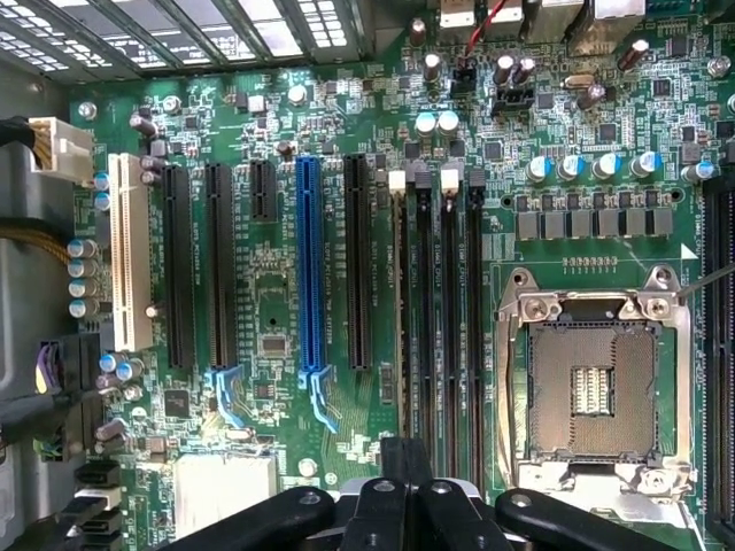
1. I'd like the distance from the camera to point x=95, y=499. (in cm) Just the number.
20.4
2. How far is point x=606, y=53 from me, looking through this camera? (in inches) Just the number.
7.2
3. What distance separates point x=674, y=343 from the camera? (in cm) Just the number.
18.3
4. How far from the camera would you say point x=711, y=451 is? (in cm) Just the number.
18.2
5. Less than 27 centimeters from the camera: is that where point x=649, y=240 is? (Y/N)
Y
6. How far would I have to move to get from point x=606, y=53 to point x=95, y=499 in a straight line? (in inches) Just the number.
11.6
